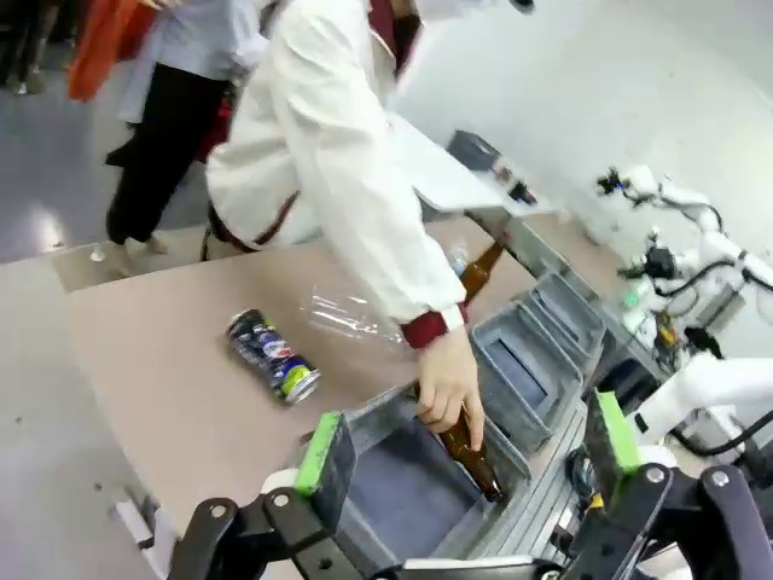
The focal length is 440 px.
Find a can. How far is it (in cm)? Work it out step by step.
Position in the image: (261, 347)
Opposite edges: (257, 370), (285, 342)
Size in pixels = √((285 − 257)² + (370 − 342)²) = 40 px
Real size ≈ 5.2 cm
Depth = focal length × real size ÷ size in pixels = 440 × 5.2 ÷ 40 = 57.2 cm
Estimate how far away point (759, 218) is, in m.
2.06
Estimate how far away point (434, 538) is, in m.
0.50
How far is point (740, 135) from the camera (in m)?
1.97
